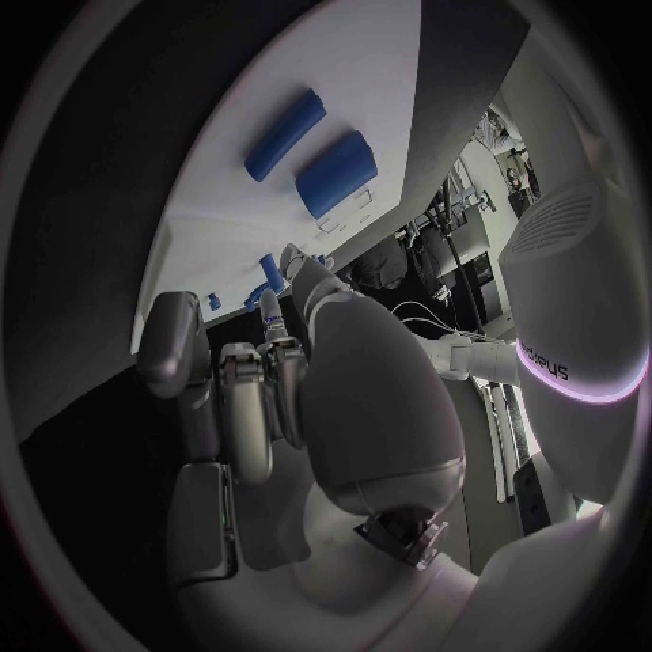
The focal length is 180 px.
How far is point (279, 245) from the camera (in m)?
0.192
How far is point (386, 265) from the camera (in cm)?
142.2
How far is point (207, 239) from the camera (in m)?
0.109
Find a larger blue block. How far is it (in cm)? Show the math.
Pixel: (349, 163)
Opposite edges: (322, 155), (351, 193)
Size in the image = √((351 - 322)² + (193 - 155)²) = 48 px
Physical size ≈ 3.2 cm
Depth = focal length · physical size / size in the image = 180 · 3.2 / 48 = 12.0 cm
